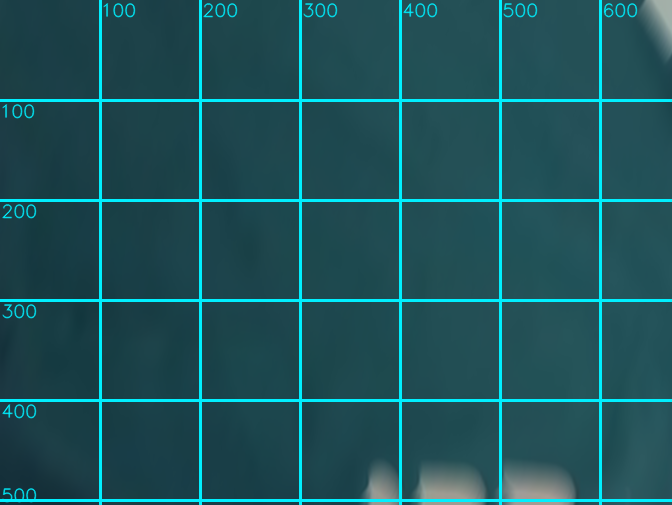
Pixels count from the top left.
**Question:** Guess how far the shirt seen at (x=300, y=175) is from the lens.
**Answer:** 17.6 inches

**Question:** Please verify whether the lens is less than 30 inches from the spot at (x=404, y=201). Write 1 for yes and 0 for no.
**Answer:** 1

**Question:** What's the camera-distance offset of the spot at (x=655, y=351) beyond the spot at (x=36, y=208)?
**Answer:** 7.3 inches

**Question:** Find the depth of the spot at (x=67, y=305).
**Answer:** 13.3 inches

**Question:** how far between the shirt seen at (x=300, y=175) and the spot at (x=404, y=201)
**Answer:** 2.0 inches

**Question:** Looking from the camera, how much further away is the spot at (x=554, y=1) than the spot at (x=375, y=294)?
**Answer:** 9.7 inches

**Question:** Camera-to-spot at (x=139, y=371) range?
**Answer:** 13.4 inches

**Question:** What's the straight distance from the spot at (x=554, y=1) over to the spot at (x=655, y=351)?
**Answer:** 8.7 inches

